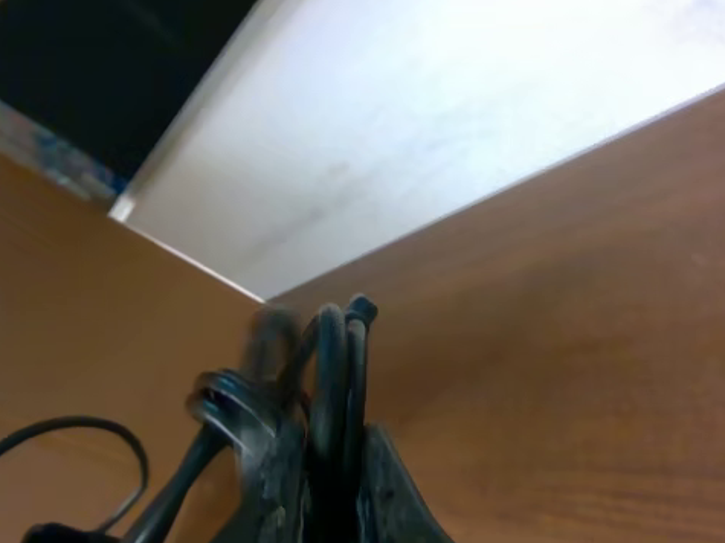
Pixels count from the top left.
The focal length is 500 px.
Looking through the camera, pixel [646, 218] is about 0.501 m away.
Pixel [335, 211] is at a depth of 0.827 m.
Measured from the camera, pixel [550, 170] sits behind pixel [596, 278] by 0.134 m.
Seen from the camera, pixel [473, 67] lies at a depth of 0.553 m.
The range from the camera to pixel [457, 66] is 0.556 m.
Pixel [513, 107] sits 0.584 m from the camera.
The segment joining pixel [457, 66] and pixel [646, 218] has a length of 0.256 m.
